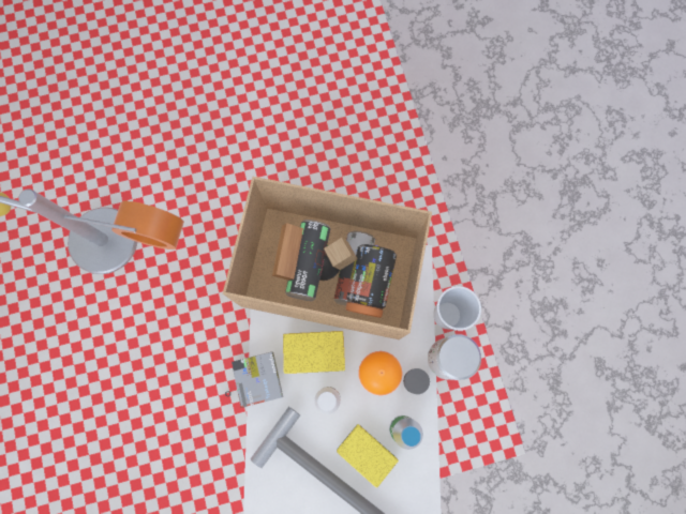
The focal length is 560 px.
* **the cup at (457, 308) depth (from camera):** 41.3in
* **camera depth of the bottle at (405, 432):** 34.9in
* **real distance the bottle at (405, 432) to the hammer at (308, 463):** 7.8in
* **the box at (257, 379) depth:** 39.3in
